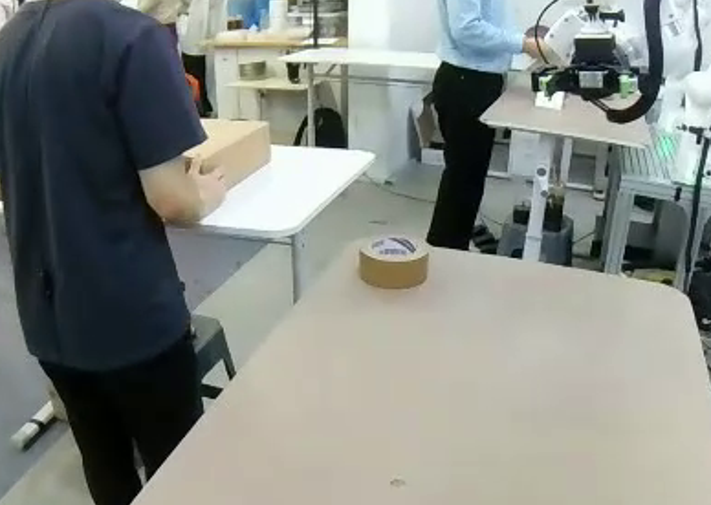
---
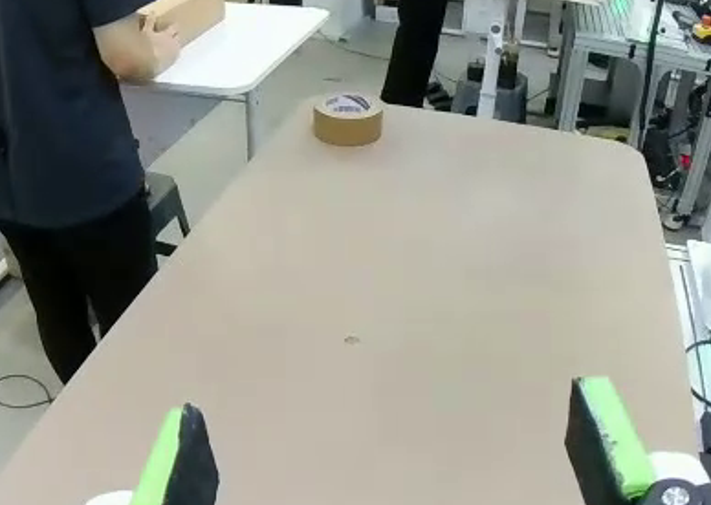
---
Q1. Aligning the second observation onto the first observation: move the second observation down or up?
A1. Down

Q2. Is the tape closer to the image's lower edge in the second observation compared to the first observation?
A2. No

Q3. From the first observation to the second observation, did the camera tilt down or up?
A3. Down

